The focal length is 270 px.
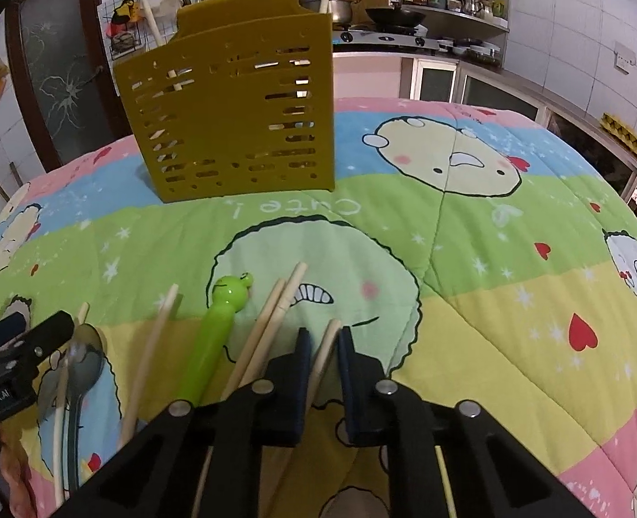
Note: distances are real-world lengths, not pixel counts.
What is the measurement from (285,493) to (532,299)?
0.522 ft

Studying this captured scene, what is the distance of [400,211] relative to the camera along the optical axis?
176 millimetres

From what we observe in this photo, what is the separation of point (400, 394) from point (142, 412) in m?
0.12

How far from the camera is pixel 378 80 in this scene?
1053 mm

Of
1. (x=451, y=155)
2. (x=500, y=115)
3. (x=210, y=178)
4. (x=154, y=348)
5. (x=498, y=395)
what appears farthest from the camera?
(x=500, y=115)

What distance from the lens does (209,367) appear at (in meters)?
0.11

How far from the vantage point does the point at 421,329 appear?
0.12 meters

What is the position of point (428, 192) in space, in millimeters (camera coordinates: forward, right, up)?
(188, 82, 50)

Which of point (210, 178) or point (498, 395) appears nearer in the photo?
point (498, 395)

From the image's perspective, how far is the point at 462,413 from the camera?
0.204ft

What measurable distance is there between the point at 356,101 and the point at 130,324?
33.5 cm

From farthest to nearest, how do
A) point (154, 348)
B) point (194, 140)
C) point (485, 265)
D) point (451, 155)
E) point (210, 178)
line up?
1. point (451, 155)
2. point (210, 178)
3. point (194, 140)
4. point (485, 265)
5. point (154, 348)

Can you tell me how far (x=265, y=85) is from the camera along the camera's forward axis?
143 mm

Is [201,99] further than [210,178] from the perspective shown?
No

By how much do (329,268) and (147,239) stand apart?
13.7 centimetres

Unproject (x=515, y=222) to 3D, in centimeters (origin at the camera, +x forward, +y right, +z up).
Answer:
(15.8, 14.1, 2.7)

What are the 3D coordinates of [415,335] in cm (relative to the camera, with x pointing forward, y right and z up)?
(12.1, 4.6, -3.6)

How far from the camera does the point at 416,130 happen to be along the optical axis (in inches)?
9.83

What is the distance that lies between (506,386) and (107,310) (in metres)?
0.23

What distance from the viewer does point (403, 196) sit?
18.7cm

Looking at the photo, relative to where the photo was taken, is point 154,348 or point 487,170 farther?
point 487,170

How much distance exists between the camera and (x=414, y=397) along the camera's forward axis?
0.237 ft

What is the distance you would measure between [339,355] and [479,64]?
169.6 cm
